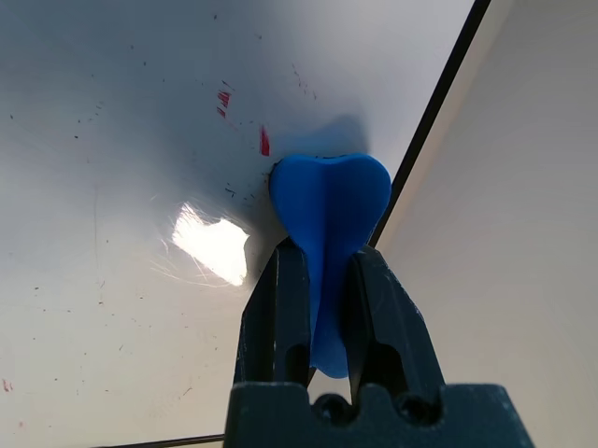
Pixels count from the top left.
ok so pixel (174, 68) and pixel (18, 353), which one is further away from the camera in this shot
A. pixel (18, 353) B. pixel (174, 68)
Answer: A. pixel (18, 353)
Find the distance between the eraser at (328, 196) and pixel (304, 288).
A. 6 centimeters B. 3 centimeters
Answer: B. 3 centimeters
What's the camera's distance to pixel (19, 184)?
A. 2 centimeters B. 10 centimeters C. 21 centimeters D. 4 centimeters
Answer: B. 10 centimeters
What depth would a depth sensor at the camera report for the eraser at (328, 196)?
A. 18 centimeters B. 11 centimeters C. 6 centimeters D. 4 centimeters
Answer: B. 11 centimeters
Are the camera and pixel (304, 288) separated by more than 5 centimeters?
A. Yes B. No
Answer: A. Yes
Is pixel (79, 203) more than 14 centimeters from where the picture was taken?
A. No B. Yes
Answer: A. No
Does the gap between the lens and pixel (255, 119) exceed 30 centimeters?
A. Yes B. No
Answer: B. No
